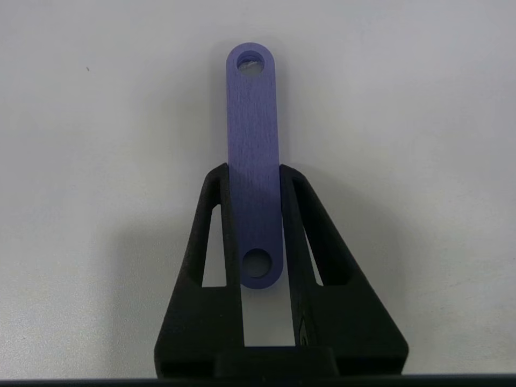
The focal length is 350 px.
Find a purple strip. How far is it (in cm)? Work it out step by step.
Pixel: (251, 89)
Endpoints: (248, 43), (259, 288)
Size in the image = √((259 − 248)² + (288 − 43)²) = 245 px
Actual size ≈ 8.3 cm
Distance = focal length × actual size ÷ size in the image = 350 × 8.3 ÷ 245 = 11.9 cm
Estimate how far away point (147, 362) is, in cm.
11.7
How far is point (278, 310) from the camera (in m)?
0.118
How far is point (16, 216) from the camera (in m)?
0.126
